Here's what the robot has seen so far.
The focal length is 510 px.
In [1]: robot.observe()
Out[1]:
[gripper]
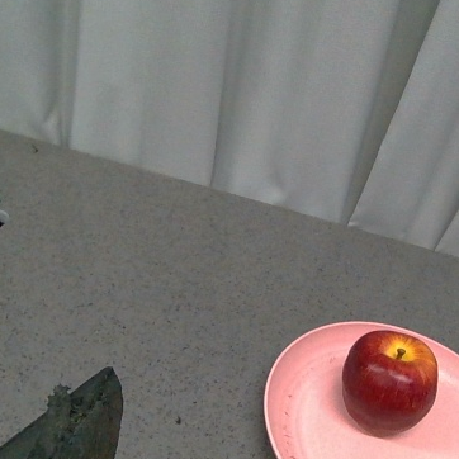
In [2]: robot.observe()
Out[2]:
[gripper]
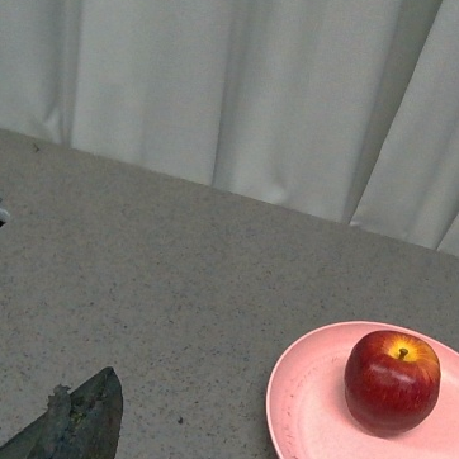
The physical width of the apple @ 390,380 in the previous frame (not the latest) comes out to 7.2 centimetres.
